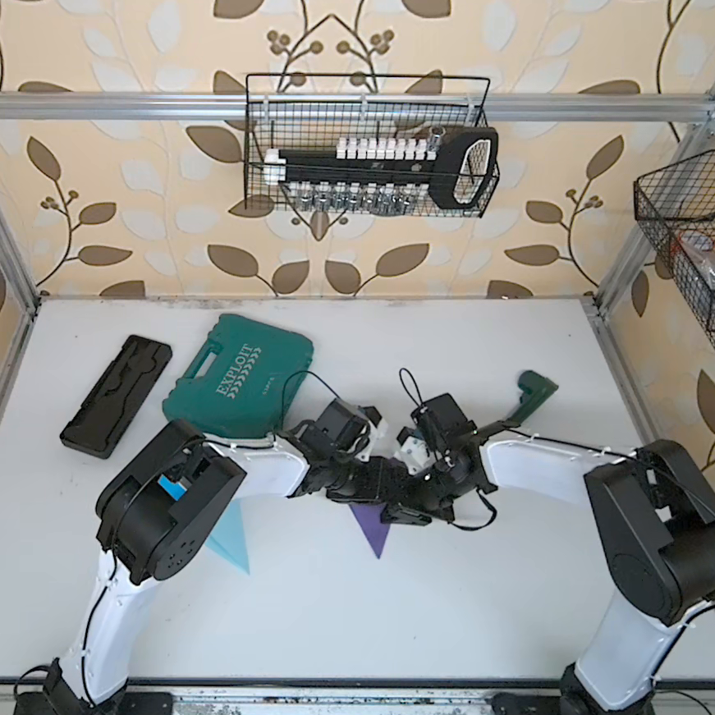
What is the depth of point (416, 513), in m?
0.838
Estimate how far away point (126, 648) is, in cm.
62.4
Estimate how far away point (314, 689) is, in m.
0.776
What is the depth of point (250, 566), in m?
0.886
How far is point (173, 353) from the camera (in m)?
1.143
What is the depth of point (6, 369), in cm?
118.8
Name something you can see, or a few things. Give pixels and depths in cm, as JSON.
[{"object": "black foam tool tray", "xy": [105, 416], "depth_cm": 103.5}, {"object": "green plastic tool case", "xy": [241, 378], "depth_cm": 104.3}]
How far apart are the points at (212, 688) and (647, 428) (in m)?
0.847
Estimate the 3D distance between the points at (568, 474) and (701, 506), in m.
0.105
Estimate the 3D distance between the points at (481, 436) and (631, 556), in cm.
23.9
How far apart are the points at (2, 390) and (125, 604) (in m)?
0.718
